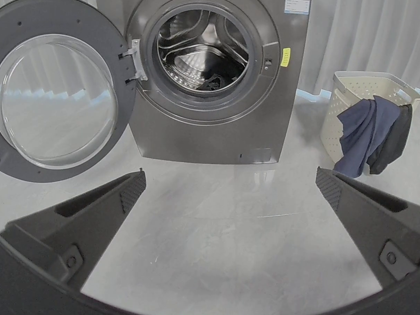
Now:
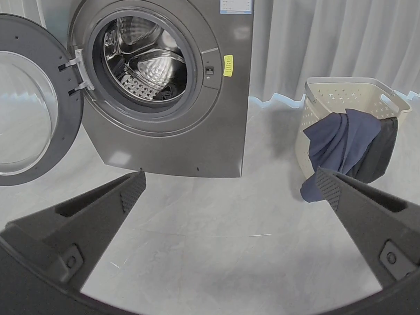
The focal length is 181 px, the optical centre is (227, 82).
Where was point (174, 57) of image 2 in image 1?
[213, 52]
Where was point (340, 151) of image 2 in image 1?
[369, 132]
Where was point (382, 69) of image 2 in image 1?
[392, 66]
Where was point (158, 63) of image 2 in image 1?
[196, 58]
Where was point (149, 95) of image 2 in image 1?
[191, 87]
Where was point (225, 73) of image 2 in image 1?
[282, 64]
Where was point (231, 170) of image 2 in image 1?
[273, 154]
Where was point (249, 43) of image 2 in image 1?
[304, 39]
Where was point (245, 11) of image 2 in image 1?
[304, 12]
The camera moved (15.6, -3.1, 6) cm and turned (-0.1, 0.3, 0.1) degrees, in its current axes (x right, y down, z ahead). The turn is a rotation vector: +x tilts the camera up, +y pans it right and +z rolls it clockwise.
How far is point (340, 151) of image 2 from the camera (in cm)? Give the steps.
Match in image 1: (369, 132)
Lens distortion: too large to triangulate
Depth by eye ~ 44.6 cm
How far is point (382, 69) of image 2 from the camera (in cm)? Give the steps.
Match in image 1: (392, 66)
Lens distortion: too large to triangulate
Depth by eye ~ 101.2 cm
